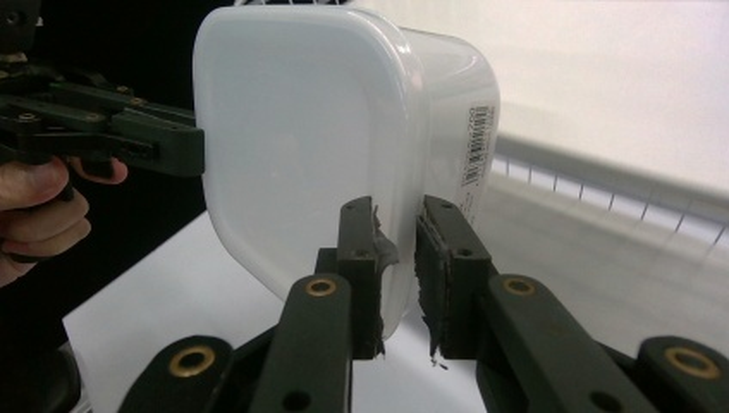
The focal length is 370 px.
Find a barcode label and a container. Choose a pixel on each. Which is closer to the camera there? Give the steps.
Barcode label: pixel (482, 129), depth ≈ 16.7 cm
Container: pixel (348, 102), depth ≈ 12.1 cm
Depths: 12.1 < 16.7
Answer: container
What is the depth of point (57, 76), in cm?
20.3
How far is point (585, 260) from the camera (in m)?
0.32
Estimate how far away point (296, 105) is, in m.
0.15
